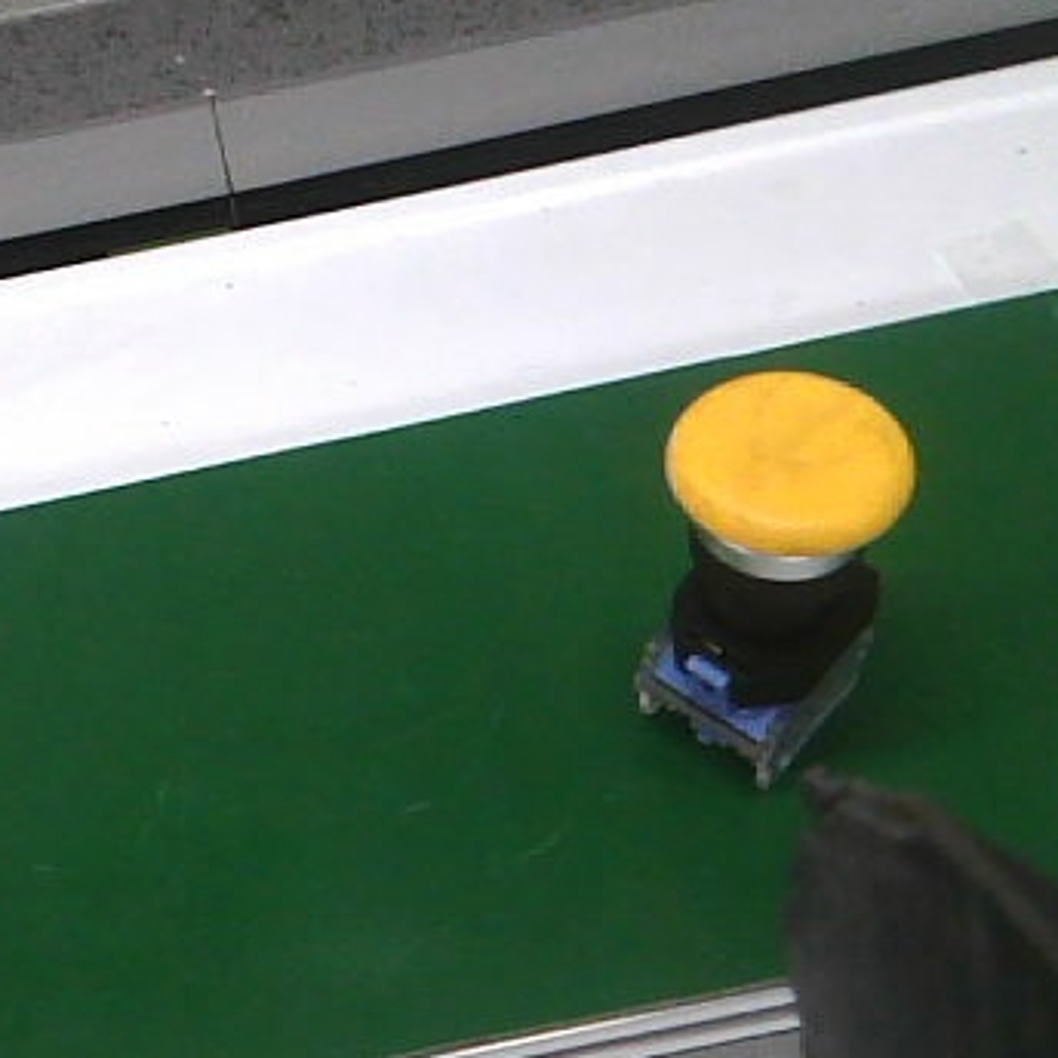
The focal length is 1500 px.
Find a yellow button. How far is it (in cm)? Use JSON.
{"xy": [782, 462], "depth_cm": 24.0}
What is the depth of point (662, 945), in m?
0.273
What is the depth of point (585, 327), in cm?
46.7
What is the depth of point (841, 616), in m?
0.267
